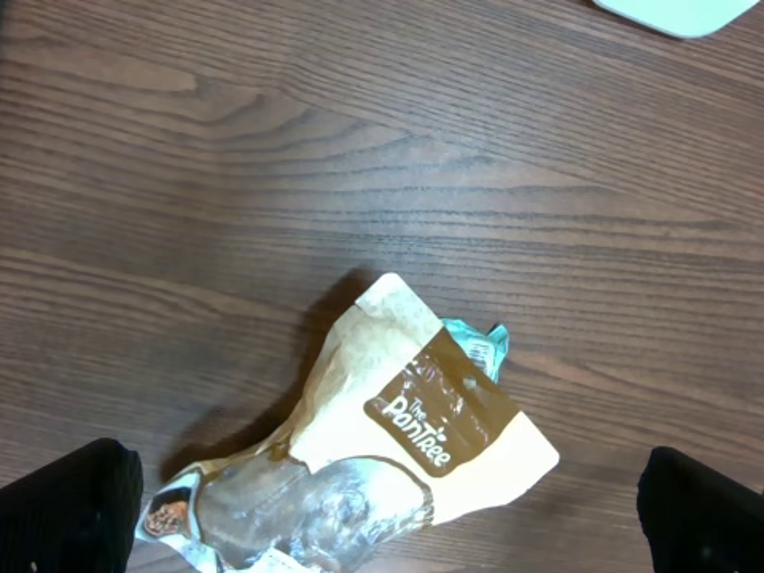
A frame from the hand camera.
Question: wrist cam says up or down from the tool axis for the white barcode scanner? Answer in JSON.
Answer: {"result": "up"}

Question: How far do I shift left or right to line up with the white barcode scanner in mm? Roughly is fine. Answer in JSON. Positive means right.
Answer: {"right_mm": 192}

Question: Advance the TCP 100 mm along its approach direction: would it remain short of the white barcode scanner? Answer in JSON.
Answer: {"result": true}

